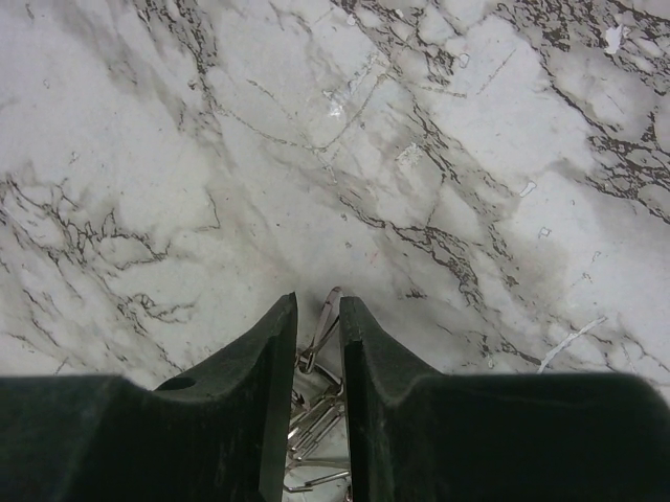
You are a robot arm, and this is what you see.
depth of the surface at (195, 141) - 163mm.
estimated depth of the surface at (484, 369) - 161mm.
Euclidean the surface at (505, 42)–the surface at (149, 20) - 135mm.
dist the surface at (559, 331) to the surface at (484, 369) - 32mm.
